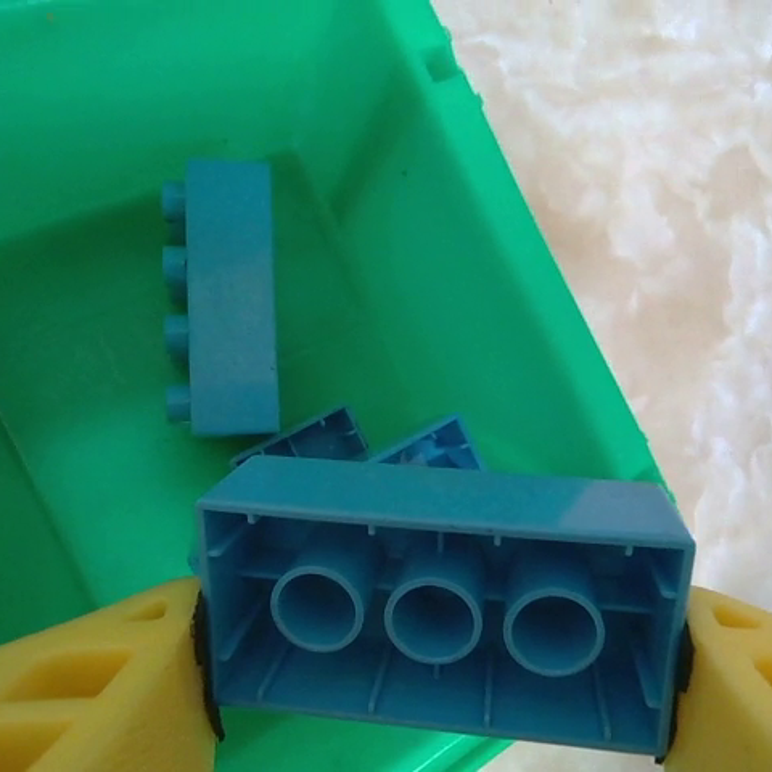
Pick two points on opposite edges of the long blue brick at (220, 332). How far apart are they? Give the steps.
True size ≈ 6.4 cm
Edges: (216, 161), (223, 434)
Size in the image = sqrt((223 - 216)^2 + (434 - 161)^2) = 273 px
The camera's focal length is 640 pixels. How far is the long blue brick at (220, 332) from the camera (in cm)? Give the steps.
Distance from the camera = focal length * true size / size in the image = 640 * 6.4 / 273 = 15.0 cm
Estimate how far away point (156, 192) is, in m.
0.170
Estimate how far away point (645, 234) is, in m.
0.226
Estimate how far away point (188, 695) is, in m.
0.080
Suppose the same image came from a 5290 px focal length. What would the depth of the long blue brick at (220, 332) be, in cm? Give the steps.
Distance from the camera = focal length * true size / size in the image = 5290 * 6.4 / 273 = 124.0 cm
